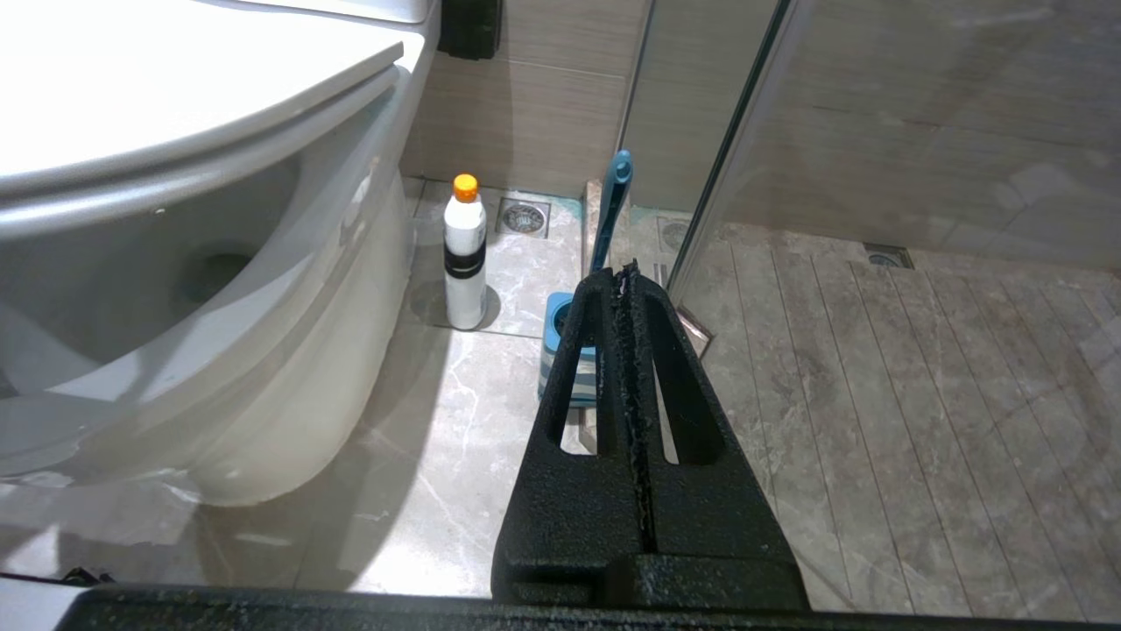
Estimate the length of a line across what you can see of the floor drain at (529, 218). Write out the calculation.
Physical size ≈ 9.8 cm
Edges: (499, 214), (548, 221)
Size in pixels = √((548 - 499)² + (221 - 214)²) = 49 px
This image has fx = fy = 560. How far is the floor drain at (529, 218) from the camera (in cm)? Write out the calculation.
Depth = focal length · physical size / size in pixels = 560 · 9.8 / 49 = 112.0 cm
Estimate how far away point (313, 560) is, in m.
0.684
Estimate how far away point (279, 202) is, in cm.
64.8
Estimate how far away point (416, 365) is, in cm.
87.3
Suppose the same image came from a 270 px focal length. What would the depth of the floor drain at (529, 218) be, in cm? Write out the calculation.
Depth = focal length · physical size / size in pixels = 270 · 9.8 / 49 = 54.0 cm
